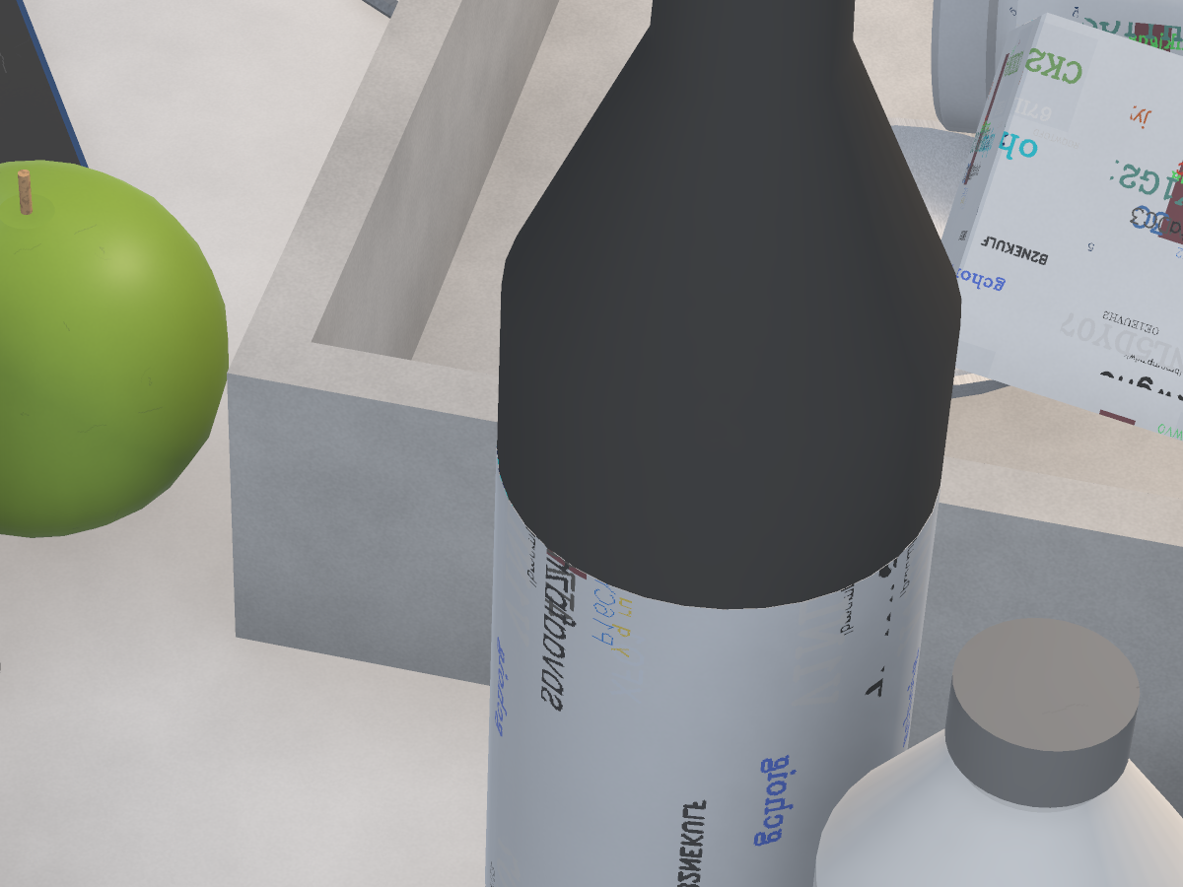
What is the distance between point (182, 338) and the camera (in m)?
0.851

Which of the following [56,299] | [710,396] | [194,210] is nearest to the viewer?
[710,396]

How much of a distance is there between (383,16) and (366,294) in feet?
0.602

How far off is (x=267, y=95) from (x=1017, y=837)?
1.368ft

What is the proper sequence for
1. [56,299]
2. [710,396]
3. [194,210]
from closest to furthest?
[710,396] → [56,299] → [194,210]

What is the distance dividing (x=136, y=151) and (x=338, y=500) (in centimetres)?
18.8

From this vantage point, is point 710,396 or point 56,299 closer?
point 710,396

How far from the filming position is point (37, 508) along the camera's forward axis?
0.852 meters

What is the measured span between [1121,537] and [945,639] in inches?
1.88

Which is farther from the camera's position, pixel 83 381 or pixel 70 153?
pixel 70 153

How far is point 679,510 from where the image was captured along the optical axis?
64.8cm

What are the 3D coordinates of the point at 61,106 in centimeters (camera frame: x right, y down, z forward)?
(-13.0, -8.2, 98.9)

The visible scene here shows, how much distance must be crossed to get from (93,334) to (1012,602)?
0.648ft

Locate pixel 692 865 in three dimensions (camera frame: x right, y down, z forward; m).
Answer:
(0.018, 0.074, 0.704)

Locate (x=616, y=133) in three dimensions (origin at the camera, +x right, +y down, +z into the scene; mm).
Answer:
(4, -49, 635)

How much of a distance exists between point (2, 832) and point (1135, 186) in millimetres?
266

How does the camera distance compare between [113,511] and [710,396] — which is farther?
[113,511]

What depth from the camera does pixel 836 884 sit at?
671mm

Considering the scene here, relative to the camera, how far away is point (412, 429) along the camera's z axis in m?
0.813

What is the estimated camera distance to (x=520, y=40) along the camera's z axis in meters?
0.993

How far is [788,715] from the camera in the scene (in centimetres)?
68.1

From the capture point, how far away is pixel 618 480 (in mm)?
649

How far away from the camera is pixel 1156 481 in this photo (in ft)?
2.979
